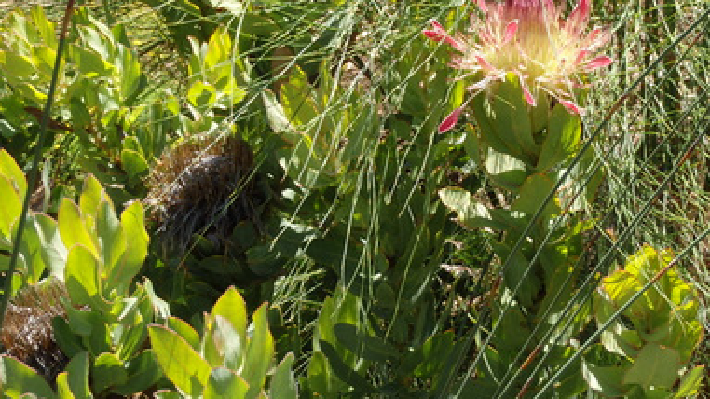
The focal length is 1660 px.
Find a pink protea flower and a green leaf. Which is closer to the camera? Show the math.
Pink protea flower: pixel (528, 47), depth ≈ 127.6 cm
Green leaf: pixel (258, 349), depth ≈ 113.7 cm
Depths: 113.7 < 127.6
Closer to the camera: green leaf
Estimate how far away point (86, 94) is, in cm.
151.4
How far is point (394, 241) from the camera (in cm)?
139.5
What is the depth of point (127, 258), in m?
1.209
